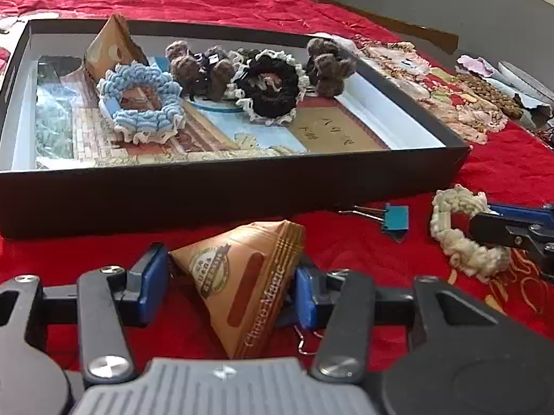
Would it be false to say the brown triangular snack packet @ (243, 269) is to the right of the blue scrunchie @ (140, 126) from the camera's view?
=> no
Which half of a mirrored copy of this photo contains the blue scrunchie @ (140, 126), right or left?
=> right
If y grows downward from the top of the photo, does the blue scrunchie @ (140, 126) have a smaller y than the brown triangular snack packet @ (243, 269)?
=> yes
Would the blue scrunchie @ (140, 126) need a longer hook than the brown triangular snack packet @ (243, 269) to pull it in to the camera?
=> yes
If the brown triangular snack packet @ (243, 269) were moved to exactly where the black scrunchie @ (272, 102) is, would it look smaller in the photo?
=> yes
